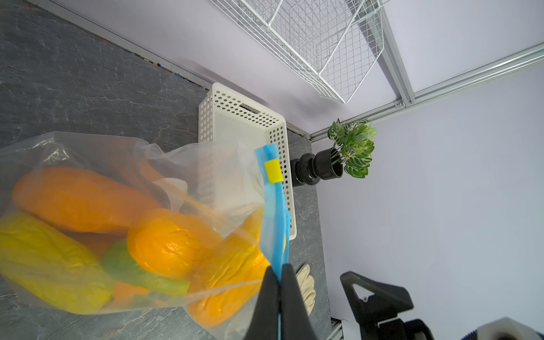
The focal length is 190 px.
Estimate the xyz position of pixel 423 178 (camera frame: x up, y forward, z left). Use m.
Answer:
(-0.035, 0.637, -0.496)

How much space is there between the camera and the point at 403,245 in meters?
0.65

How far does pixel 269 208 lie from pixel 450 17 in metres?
0.58

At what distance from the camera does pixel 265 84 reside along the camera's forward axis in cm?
56.0

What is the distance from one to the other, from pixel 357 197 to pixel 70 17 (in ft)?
2.87

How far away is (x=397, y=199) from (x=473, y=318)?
1.128 ft

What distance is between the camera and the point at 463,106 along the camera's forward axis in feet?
1.95

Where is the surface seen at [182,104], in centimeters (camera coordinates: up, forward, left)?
(13.5, 44.0, 21.2)

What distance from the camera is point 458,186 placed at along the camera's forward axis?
58.1cm

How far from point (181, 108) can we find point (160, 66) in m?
0.10

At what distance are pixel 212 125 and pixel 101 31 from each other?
249mm

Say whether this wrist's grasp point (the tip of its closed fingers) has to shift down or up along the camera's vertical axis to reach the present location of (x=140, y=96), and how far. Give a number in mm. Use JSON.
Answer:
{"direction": "up", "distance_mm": 183}

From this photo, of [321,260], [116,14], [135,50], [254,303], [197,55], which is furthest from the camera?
[321,260]

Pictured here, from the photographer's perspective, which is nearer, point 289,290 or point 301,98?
point 289,290

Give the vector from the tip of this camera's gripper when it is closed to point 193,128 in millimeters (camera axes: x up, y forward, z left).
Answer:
(137, 354, 190)

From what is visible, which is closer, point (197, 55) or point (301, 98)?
point (197, 55)

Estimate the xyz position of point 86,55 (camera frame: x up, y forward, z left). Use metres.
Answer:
(0.180, 0.326, 0.323)

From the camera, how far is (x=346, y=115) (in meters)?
0.77

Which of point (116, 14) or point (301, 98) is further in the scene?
point (301, 98)

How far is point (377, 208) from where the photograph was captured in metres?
0.71

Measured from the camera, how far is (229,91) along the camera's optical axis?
438 millimetres

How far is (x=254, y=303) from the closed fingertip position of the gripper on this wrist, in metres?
0.15

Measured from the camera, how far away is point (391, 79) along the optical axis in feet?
1.89

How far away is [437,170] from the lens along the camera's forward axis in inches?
24.27

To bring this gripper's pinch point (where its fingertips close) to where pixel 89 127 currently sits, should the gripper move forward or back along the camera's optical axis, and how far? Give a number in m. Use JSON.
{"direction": "forward", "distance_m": 0.215}

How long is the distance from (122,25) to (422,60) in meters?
0.71

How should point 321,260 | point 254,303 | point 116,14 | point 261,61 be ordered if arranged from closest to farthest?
point 254,303, point 116,14, point 261,61, point 321,260
